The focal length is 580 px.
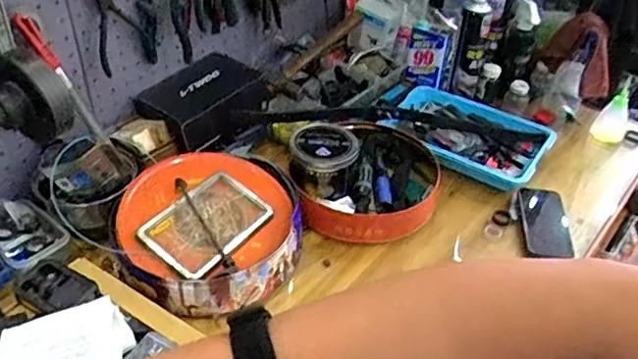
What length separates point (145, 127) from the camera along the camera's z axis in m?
1.036

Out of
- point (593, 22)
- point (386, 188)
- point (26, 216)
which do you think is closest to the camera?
point (26, 216)

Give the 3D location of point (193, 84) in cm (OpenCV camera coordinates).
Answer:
(-23.6, -17.9, 109.2)

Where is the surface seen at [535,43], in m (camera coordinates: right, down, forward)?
(0.493, -0.310, 1.316)

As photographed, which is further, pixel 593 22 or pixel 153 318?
pixel 593 22

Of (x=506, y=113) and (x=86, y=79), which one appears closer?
(x=86, y=79)

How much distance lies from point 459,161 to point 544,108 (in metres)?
0.392

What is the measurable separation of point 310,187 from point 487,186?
0.354 metres

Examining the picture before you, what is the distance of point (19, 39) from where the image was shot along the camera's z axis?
0.815 m

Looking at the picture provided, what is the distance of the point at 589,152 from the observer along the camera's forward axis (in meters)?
1.376

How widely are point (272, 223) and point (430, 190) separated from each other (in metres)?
0.318

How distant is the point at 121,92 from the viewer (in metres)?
1.047

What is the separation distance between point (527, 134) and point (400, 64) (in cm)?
31.9

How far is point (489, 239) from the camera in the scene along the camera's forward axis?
1.041 meters

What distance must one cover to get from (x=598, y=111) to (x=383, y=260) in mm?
705

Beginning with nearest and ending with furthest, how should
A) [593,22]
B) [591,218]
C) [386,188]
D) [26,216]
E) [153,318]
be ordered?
[153,318] < [26,216] < [386,188] < [593,22] < [591,218]

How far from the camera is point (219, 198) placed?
0.951m

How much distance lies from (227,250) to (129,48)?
409 mm

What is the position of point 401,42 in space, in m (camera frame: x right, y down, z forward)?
(0.190, -0.314, 1.327)

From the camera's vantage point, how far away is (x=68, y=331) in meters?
0.702

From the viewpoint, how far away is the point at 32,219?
94.9 cm

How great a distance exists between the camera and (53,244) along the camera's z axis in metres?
0.904
